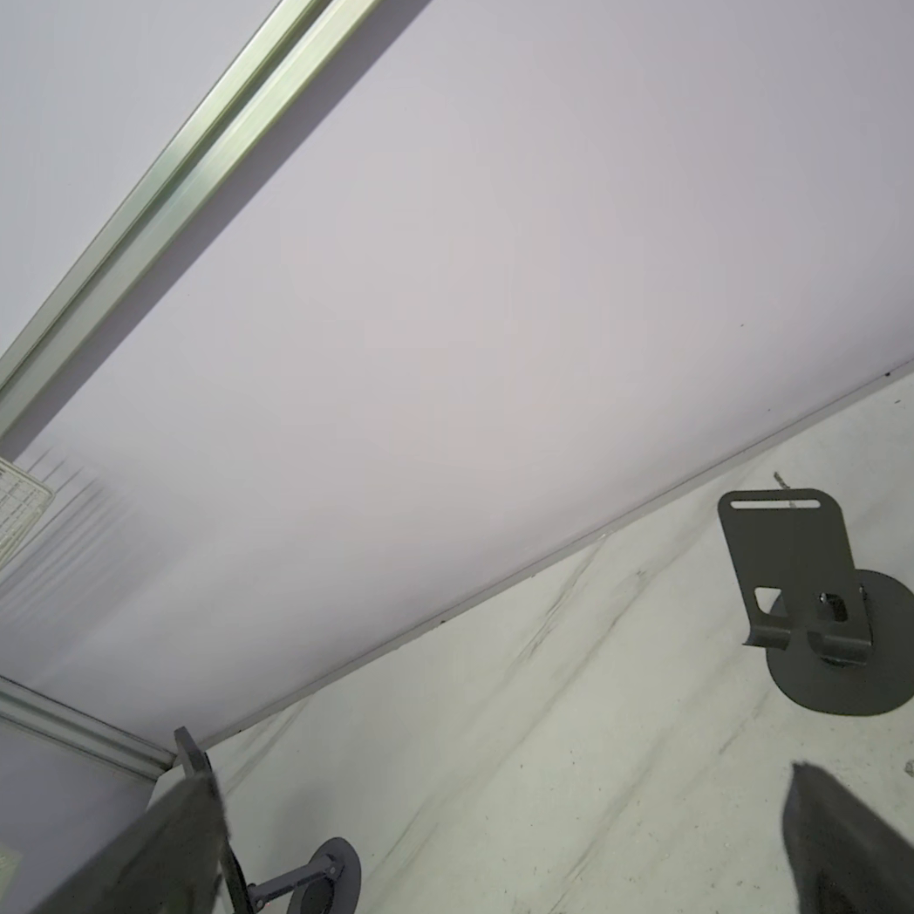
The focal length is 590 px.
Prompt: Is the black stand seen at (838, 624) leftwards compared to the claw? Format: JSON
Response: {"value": false}

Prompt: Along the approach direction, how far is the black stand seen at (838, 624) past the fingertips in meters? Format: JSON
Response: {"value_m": 0.161}

